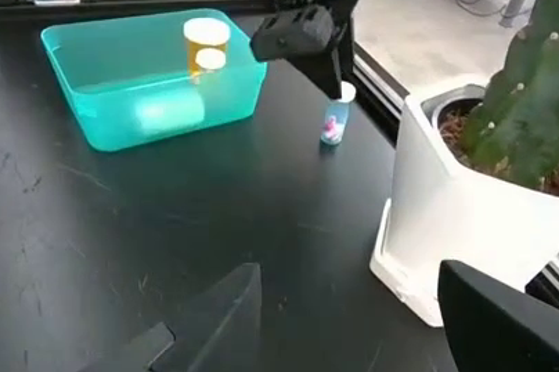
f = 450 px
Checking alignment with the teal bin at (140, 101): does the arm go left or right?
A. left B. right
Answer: A
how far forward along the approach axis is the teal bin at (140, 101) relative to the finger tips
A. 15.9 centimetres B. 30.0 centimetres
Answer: B
